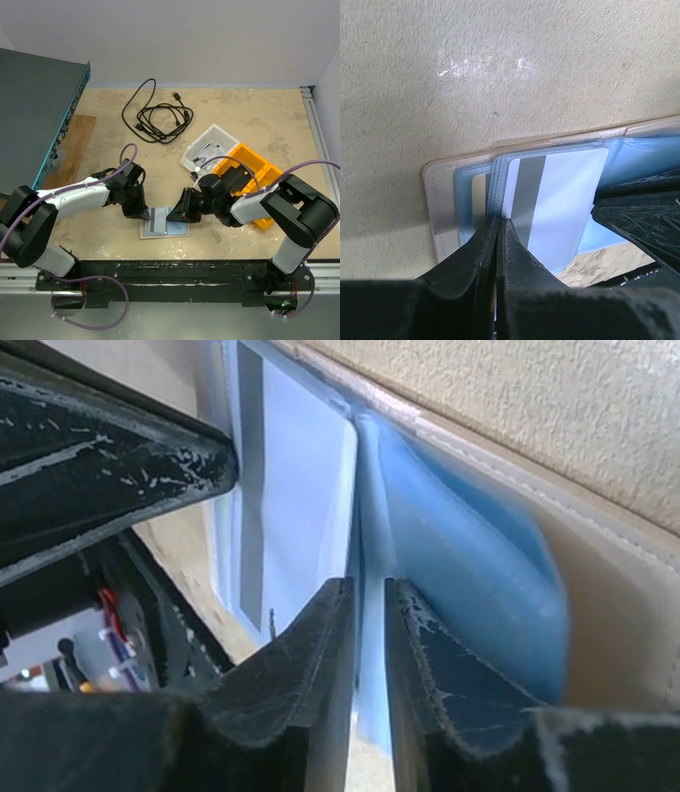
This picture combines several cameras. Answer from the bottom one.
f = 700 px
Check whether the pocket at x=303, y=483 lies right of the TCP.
no
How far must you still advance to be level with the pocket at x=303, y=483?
Approx. 3 cm.
